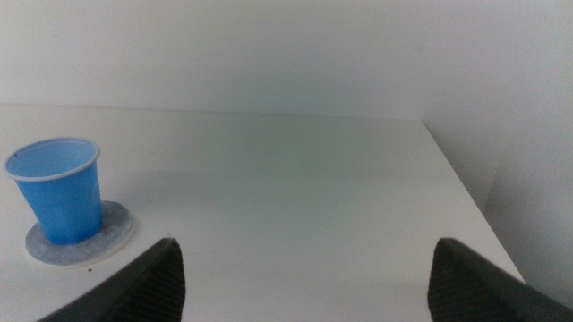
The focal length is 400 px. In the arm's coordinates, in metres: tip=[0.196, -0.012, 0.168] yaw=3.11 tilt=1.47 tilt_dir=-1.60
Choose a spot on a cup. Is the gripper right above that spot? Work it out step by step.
Cup: at (61, 190)
Where the gripper would land: below the picture
Offset right in the picture ~ -0.184 m
Offset up in the picture ~ 0.187 m
Picture right, in the arm's axes = (cos(yaw), sin(yaw)) = (cos(3.11), sin(3.11)) = (-1.000, 0.032)
Picture up, in the arm's axes = (-sin(yaw), cos(yaw)) = (-0.032, -1.000)
Move = offset right * picture right + offset up * picture up = -0.184 * (-1.000, 0.032) + 0.187 * (-0.032, -1.000) = (0.178, -0.193) m
Target = tip + move = (0.196, -0.012) + (0.178, -0.193) = (0.374, -0.205) m
Length of the move = sqrt(0.178**2 + (-0.193)**2) = 0.263 m
Lined up (within 0.02 m)? 0.263 >= 0.02, so no
